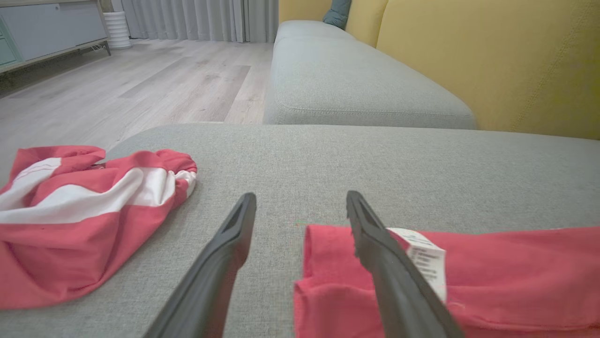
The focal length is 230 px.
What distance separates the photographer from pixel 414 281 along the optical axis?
6.3 cm

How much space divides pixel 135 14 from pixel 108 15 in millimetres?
891

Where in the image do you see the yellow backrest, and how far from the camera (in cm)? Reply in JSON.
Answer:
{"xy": [492, 61], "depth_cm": 59.4}

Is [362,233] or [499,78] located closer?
[362,233]

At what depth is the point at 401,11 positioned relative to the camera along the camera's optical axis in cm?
111.2

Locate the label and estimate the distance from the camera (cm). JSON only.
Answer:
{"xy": [423, 257], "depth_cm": 13.6}

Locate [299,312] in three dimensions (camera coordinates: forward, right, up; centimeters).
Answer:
(14.5, -0.1, -8.5)

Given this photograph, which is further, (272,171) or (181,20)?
(181,20)

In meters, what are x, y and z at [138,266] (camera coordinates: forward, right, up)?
(0.173, -0.126, -0.068)

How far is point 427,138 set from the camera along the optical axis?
36.0cm

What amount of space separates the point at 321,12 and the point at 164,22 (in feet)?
7.381

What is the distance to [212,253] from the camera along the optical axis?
2.78 inches

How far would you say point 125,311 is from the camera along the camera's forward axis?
0.488ft

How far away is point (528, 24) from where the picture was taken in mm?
500

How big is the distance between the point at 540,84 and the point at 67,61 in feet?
10.711

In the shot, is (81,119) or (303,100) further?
(81,119)

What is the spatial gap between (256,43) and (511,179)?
3531mm

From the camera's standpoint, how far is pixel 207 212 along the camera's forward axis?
0.216m

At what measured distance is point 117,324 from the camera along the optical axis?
143mm
